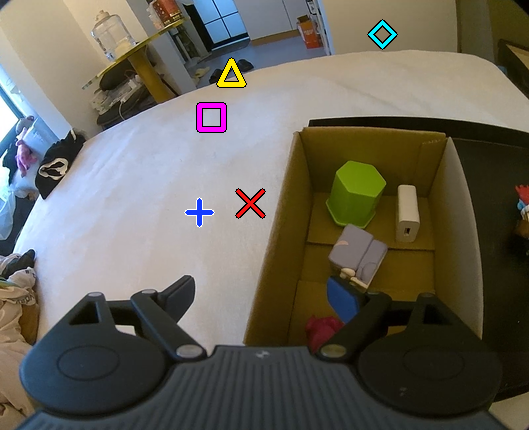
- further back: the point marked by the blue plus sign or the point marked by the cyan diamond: the point marked by the cyan diamond
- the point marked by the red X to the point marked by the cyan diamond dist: 59 in
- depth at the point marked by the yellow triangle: 73 in
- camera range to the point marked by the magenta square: 21 in
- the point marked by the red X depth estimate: 13 in
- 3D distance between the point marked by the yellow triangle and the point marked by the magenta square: 67 in
